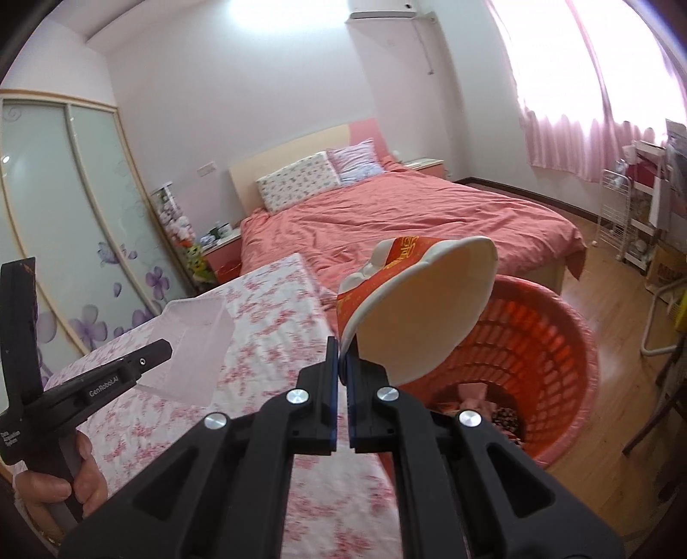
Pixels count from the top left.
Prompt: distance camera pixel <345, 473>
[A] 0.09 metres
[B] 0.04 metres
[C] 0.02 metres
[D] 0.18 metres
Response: [D] 0.18 metres

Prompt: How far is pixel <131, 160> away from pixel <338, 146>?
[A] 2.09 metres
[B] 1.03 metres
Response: [A] 2.09 metres

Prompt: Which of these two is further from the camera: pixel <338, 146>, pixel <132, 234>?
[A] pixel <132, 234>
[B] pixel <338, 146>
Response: [B] pixel <338, 146>

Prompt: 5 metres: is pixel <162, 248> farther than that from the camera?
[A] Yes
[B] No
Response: [B] No

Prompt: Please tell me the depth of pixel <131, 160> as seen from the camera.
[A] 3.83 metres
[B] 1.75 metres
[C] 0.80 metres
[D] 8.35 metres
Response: [B] 1.75 metres

